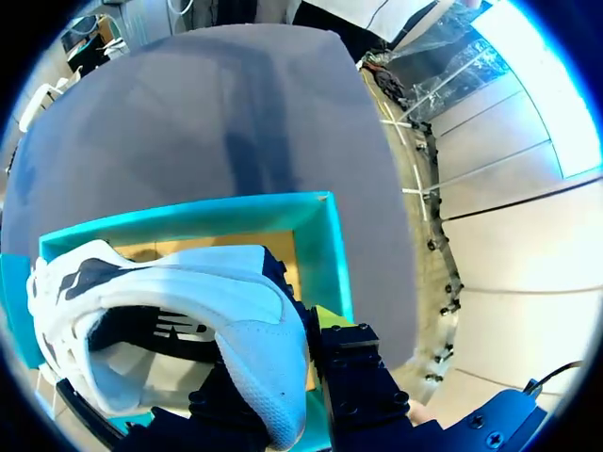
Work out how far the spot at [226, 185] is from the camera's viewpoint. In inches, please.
Roughly 11.1 in.
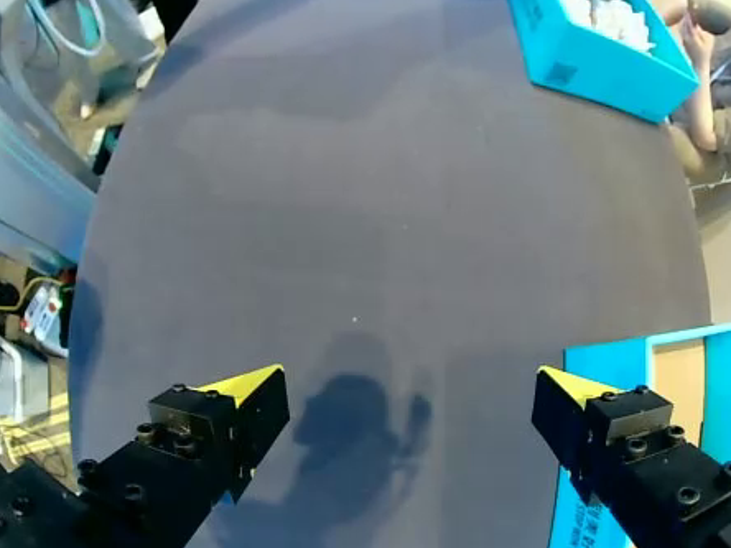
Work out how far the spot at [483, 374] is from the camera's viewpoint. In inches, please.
Roughly 13.7 in.
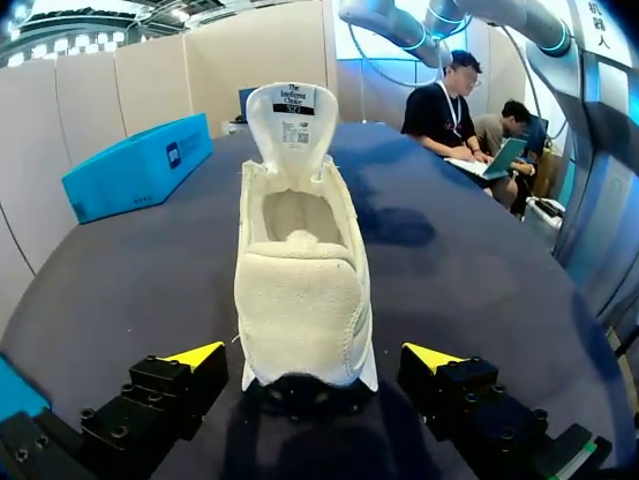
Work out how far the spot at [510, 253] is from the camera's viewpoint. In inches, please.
Roughly 9.9 in.
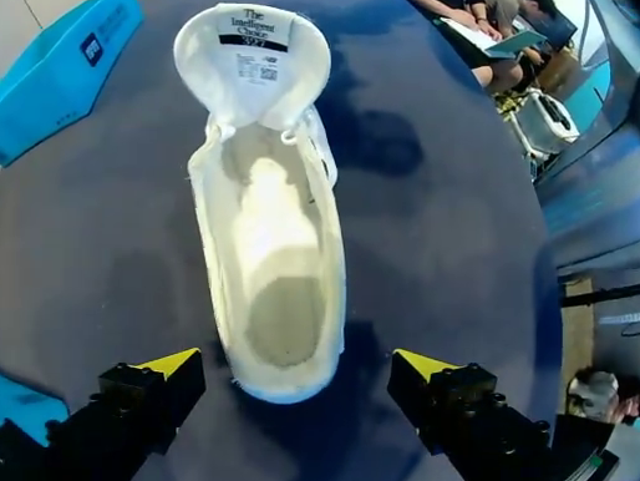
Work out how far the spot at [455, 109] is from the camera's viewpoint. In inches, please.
Roughly 11.9 in.
